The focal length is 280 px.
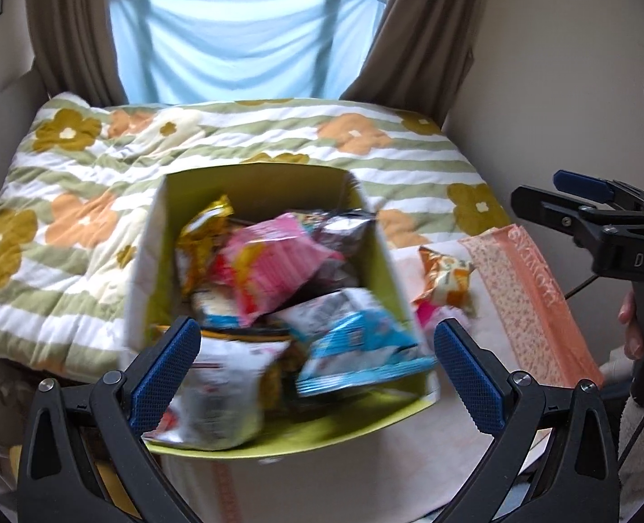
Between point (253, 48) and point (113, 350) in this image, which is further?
point (253, 48)

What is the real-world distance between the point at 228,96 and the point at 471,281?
123.3 centimetres

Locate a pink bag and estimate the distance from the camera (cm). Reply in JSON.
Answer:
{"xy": [269, 262], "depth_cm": 23.8}

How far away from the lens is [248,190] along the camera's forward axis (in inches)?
13.29

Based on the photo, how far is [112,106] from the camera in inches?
32.09

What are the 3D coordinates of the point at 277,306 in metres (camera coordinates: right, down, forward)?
(-0.041, 0.042, 0.249)

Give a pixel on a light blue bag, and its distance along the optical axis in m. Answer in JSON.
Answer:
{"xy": [355, 352], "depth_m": 0.193}

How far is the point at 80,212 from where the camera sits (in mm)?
547

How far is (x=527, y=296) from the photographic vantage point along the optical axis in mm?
426

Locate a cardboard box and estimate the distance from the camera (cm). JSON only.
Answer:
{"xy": [152, 253], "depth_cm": 24.5}

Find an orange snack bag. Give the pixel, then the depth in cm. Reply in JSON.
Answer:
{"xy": [445, 276], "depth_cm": 35.7}

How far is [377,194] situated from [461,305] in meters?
0.518

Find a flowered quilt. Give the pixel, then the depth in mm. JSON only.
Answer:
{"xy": [93, 181], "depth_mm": 609}

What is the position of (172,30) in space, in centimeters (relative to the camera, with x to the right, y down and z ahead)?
(-64.2, -97.7, 73.9)

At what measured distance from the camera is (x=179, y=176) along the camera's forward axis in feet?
0.949

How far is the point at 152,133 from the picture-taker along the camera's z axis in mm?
769

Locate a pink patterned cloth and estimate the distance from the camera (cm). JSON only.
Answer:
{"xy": [531, 307], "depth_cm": 41.2}

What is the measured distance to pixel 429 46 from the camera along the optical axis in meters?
0.965

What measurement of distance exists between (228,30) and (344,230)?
3.902 ft

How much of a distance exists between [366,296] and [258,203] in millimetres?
208

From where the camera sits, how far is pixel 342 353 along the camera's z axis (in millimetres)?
191

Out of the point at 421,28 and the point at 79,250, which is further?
the point at 421,28

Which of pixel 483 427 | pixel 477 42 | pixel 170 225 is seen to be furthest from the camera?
pixel 477 42
